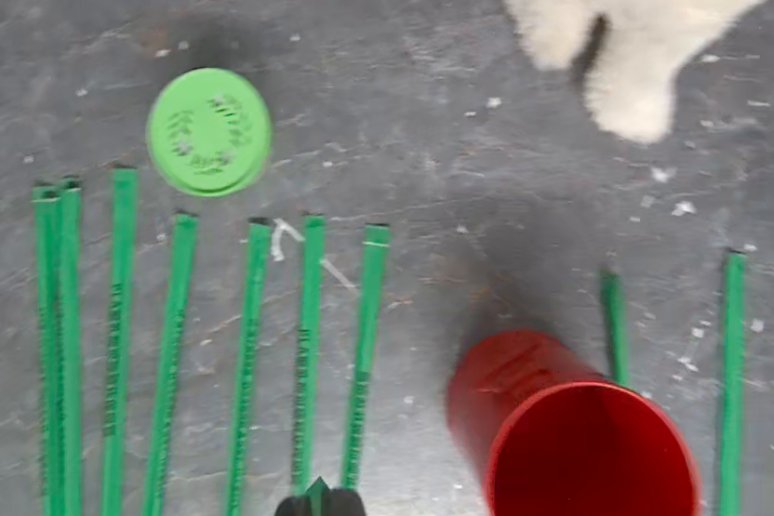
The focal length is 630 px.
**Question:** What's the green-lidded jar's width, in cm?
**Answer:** 7.0

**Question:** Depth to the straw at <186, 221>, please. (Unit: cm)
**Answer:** 39.7

